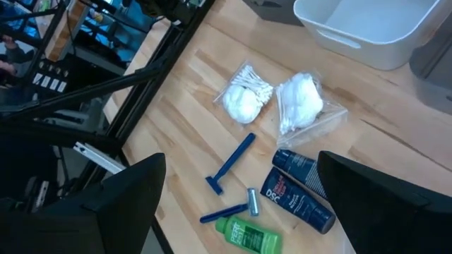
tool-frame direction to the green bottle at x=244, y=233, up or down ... down
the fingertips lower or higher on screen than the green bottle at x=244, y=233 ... higher
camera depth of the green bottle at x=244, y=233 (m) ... 0.313
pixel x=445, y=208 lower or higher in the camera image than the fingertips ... lower
